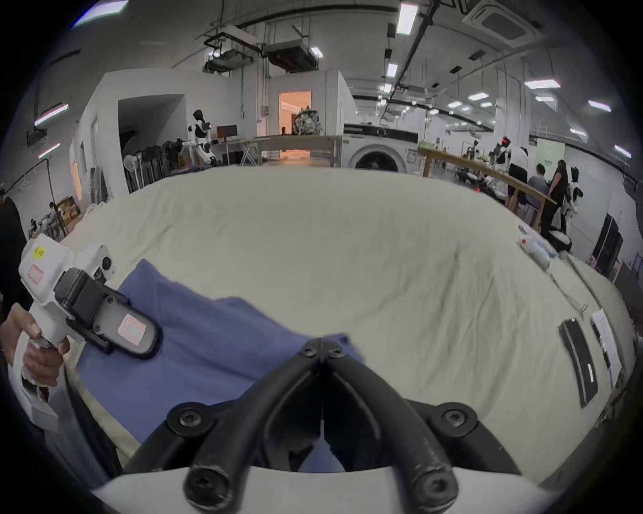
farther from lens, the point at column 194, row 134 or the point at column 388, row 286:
the point at column 194, row 134
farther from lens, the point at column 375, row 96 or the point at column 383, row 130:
the point at column 375, row 96
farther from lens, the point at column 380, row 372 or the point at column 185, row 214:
the point at column 185, row 214
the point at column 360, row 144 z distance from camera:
1273 millimeters
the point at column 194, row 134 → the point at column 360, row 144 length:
3466 millimeters
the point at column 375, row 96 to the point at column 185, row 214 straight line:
8731 millimeters
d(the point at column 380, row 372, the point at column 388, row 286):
112 millimeters
